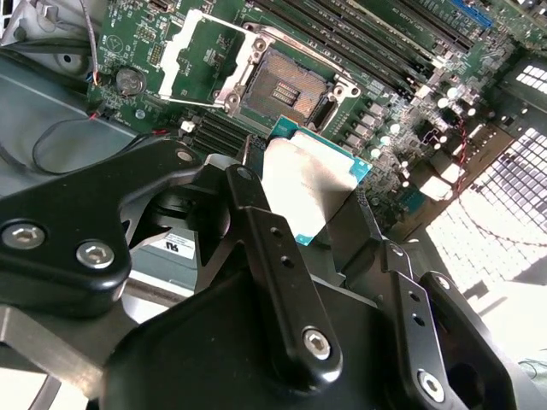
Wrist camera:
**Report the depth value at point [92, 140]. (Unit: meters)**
Around 0.259 m.

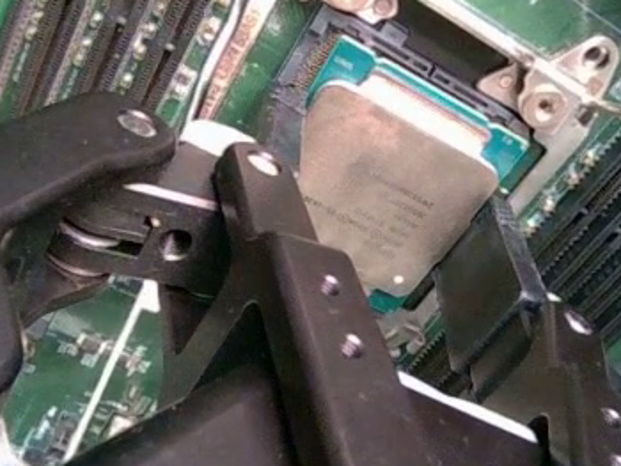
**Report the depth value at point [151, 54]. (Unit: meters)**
Around 0.140 m.

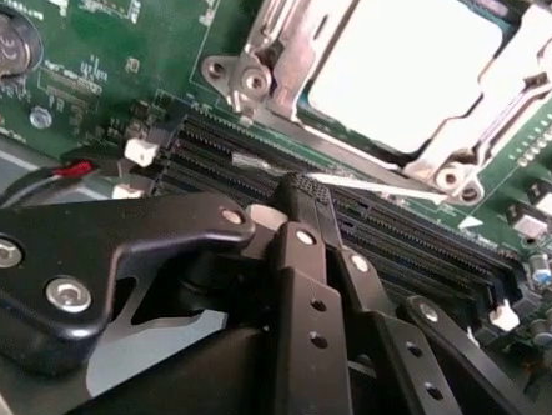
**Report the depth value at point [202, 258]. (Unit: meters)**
Around 0.107 m.

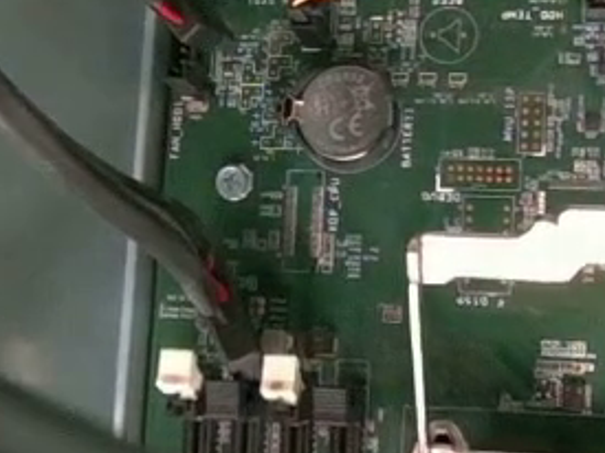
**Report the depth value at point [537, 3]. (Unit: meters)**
Around 0.180 m.

